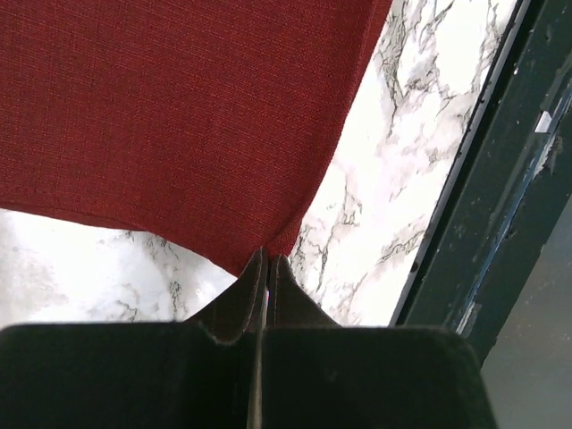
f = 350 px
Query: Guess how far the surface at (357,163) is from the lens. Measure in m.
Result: 0.218
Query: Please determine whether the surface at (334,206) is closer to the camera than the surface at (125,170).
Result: no
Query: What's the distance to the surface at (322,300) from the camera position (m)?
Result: 0.248
